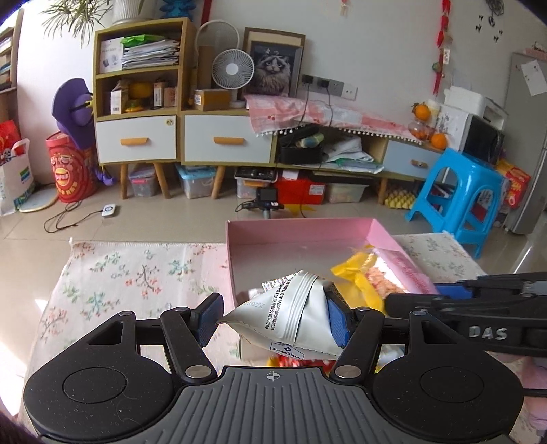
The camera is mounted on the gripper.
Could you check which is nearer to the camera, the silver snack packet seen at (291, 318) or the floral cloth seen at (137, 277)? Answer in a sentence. Of the silver snack packet seen at (291, 318) and the floral cloth seen at (137, 277), the camera is closer to the silver snack packet.
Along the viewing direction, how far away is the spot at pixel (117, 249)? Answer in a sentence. The estimated depth of the spot at pixel (117, 249) from the camera is 13.5 inches.
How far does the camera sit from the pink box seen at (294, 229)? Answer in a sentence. In camera coordinates, the pink box seen at (294, 229) has a depth of 15.7 inches.
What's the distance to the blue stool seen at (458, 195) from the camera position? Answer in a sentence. Looking through the camera, the blue stool seen at (458, 195) is about 35.8 inches away.
